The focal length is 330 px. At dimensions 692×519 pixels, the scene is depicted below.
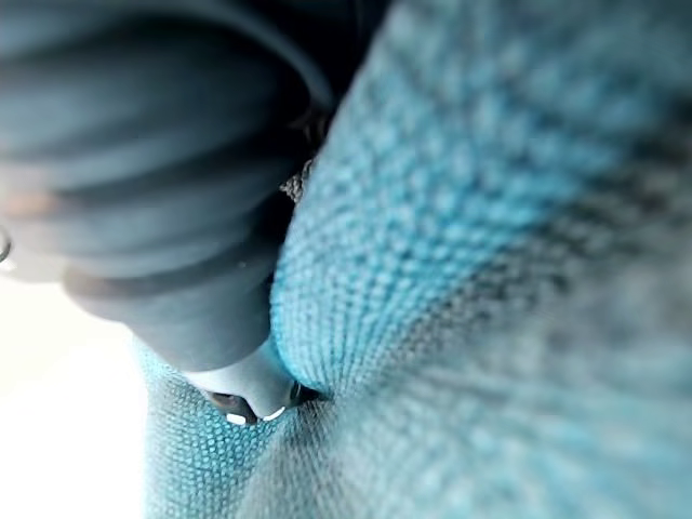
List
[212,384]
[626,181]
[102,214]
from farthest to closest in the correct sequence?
[212,384] > [102,214] > [626,181]

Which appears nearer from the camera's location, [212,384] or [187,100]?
[187,100]

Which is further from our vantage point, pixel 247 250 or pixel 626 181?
pixel 247 250

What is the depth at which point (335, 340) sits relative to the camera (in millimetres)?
63

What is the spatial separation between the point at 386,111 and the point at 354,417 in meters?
0.055

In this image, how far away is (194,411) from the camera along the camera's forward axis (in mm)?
90

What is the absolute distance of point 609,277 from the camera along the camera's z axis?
0.029 meters

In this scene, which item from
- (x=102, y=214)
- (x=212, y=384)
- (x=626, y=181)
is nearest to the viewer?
(x=626, y=181)

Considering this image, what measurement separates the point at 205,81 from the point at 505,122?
0.033 m

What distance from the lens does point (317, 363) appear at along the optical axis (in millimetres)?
72

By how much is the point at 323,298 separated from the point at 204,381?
0.045 m

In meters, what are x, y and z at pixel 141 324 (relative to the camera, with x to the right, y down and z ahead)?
(-0.044, 0.012, 0.074)

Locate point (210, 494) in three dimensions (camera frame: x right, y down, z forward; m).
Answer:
(-0.036, 0.062, 0.091)

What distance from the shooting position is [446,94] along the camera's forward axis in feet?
0.109

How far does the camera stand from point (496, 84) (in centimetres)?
3.0

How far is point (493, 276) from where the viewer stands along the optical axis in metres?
0.038

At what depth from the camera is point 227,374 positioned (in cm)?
8.3

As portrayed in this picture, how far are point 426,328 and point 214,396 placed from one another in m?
0.062

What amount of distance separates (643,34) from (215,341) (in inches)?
3.26

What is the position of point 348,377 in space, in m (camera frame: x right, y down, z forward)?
(0.002, 0.023, 0.071)

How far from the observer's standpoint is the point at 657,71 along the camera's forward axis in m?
0.026

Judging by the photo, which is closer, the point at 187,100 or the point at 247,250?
the point at 187,100

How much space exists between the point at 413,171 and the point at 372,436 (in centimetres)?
4.2
